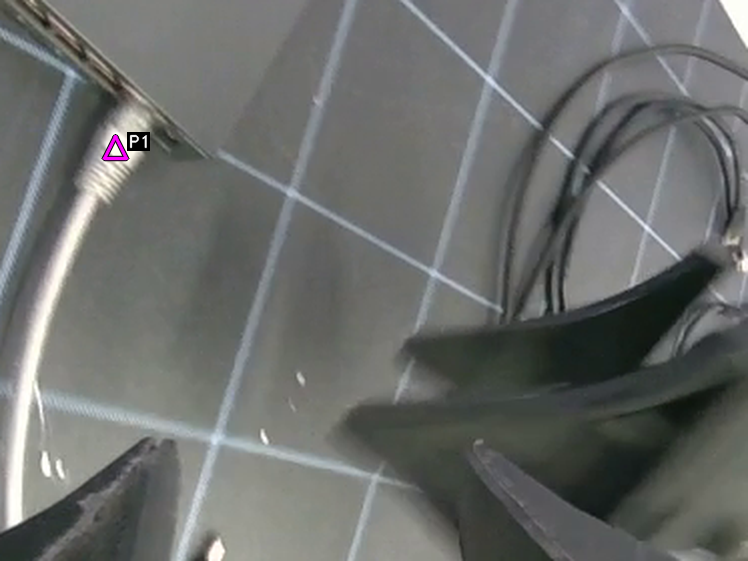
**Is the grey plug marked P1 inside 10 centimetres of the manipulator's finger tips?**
Nope

